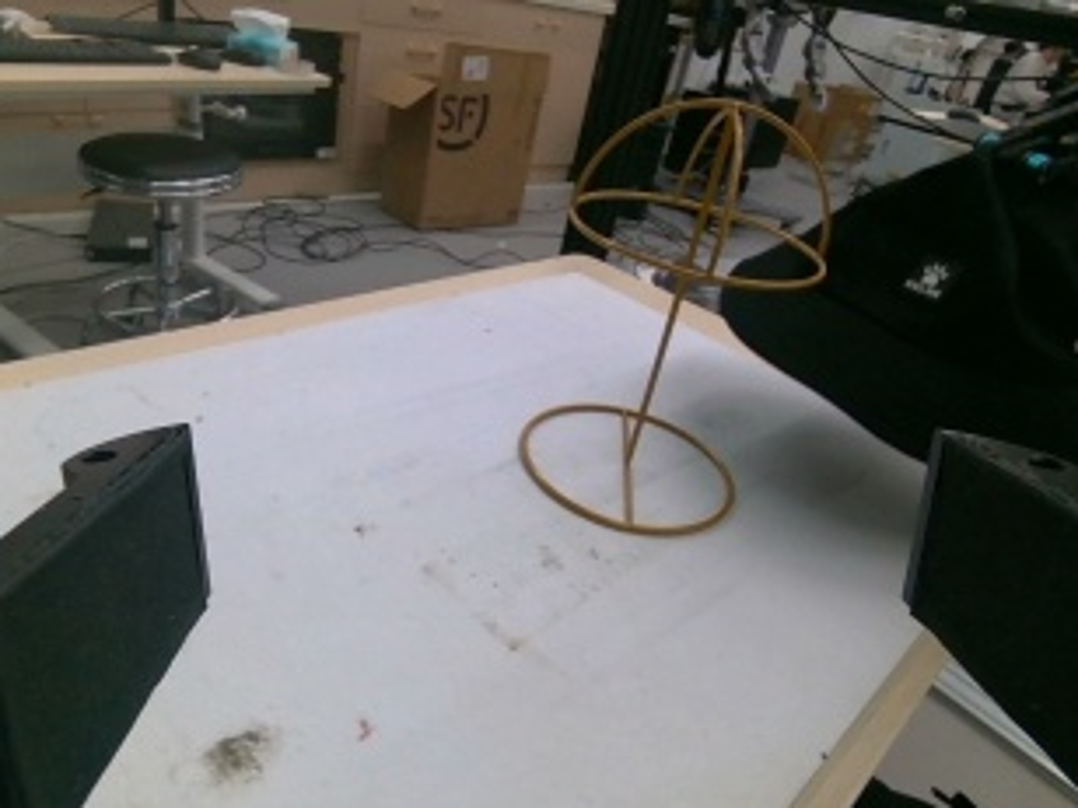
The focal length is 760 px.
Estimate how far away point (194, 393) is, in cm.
54.8
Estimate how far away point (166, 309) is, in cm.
174.6
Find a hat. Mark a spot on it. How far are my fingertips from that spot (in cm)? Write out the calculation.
Where the fingertips would meet: pixel (545, 470), depth ≈ 11.4 cm
Hat: pixel (936, 337), depth ≈ 47.8 cm
Forward = object depth - fingertip depth = 47.8 - 11.4 = 36.4 cm
Right of the fingertips ≈ 27.9 cm
Down from the fingertips ≈ -6.0 cm
Total distance = sqrt(forward^2 + right^2 + down^2) = sqrt(36.4^2 + 27.9^2 + (-6.0)^2) = 46.3 cm
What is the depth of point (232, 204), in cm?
280.7
